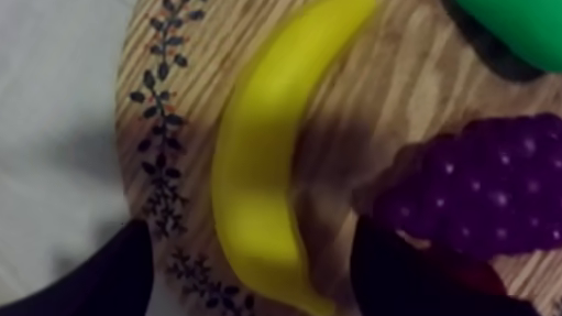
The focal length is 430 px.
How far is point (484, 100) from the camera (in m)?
0.199
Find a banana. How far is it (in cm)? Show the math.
Location: (284, 141)
Opposite edges: (265, 296), (304, 5)
Apparent size = sqrt((304 - 265)^2 + (296 - 5)^2) = 294 px
True size: about 13.3 cm
Distance = focal length * true size / apparent size = 430 * 13.3 / 294 = 19.5 cm
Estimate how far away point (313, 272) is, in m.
0.211
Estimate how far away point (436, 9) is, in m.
0.198
